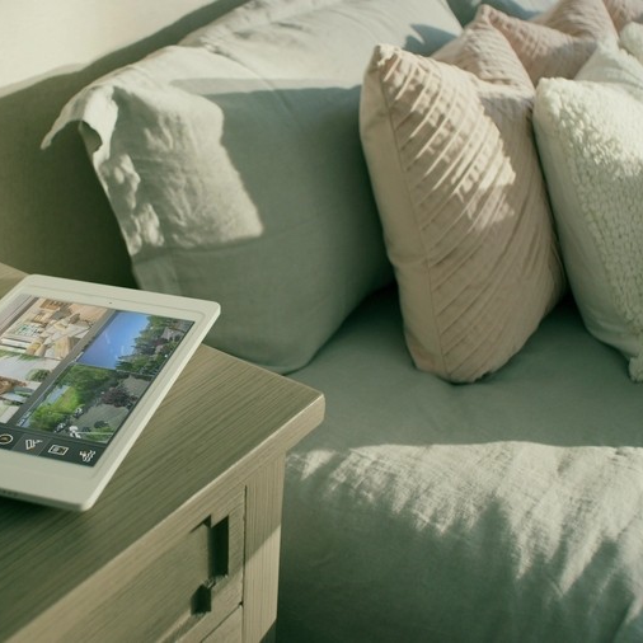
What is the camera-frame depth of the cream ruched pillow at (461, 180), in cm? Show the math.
Opposite edges: (398, 47), (472, 382)
Actual span across the view ≈ 37.3 cm
Apparent span = sqrt((472 - 398)^2 + (382 - 47)^2) = 343 px
Focal length ≈ 940 px
Distance = focal length * actual span / apparent span = 940 * 37.3 / 343 = 102.2 cm
